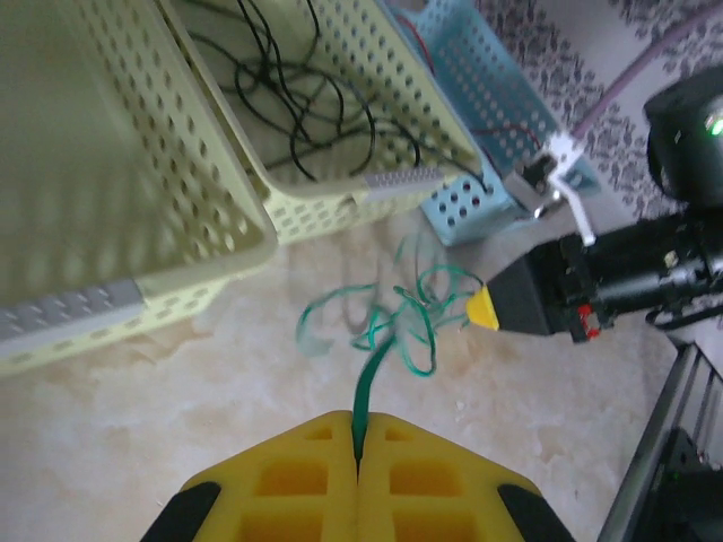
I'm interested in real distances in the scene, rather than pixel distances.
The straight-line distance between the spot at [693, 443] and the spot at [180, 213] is 560mm.
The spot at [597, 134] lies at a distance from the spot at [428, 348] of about 506mm.
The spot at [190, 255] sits 253mm from the camera.
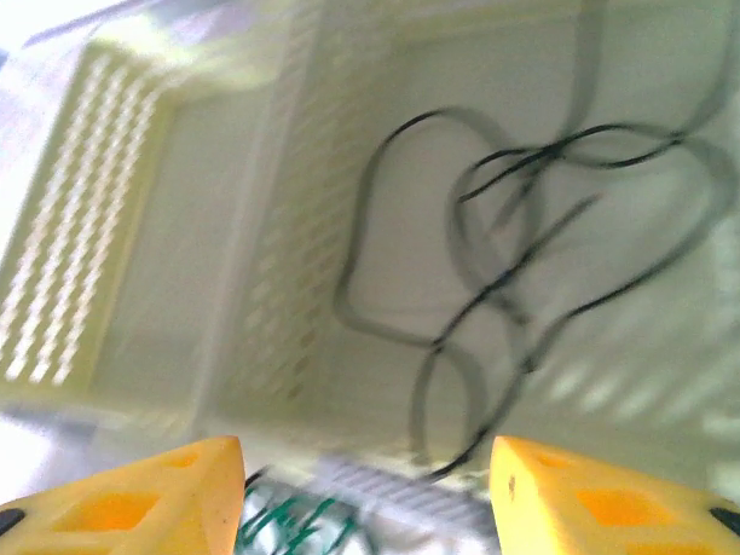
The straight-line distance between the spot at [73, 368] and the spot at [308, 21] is 298mm.
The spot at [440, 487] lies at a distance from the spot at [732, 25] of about 266mm.
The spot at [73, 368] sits 353mm from the camera.
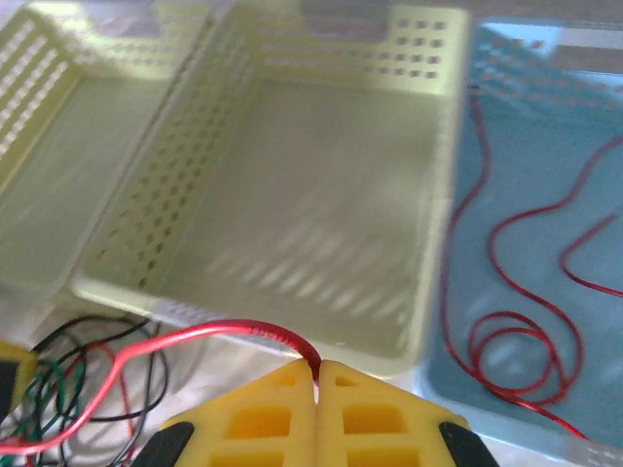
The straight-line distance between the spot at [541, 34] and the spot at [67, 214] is 427mm.
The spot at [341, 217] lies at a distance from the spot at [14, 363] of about 250mm.
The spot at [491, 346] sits 258mm from the camera.
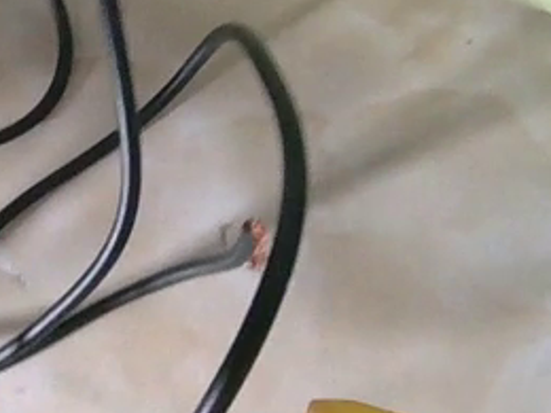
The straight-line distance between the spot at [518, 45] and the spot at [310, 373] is 73mm.
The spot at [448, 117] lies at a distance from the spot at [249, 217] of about 42mm.
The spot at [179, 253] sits 169mm from the camera.
